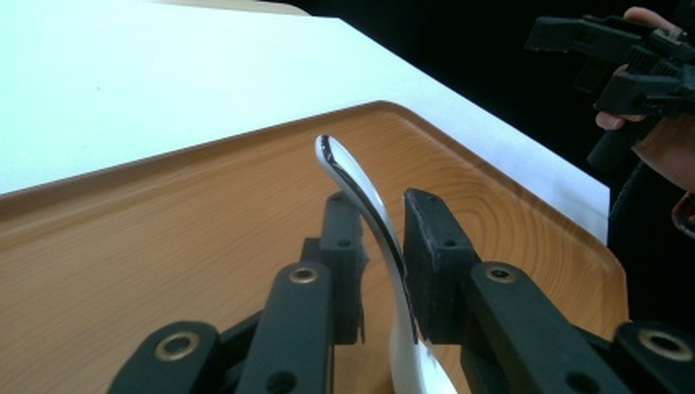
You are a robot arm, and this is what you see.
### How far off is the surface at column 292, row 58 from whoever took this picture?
approx. 39.5 cm

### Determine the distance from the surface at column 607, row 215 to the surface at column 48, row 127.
approx. 50.7 cm

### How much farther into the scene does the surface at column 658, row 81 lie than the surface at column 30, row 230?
approx. 7.5 cm

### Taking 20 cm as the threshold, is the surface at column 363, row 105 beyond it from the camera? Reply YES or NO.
YES

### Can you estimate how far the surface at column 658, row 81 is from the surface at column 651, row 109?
approx. 1.7 cm

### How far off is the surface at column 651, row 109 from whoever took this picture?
approx. 22.5 cm

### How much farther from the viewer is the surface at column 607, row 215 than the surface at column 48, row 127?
approx. 21.1 cm

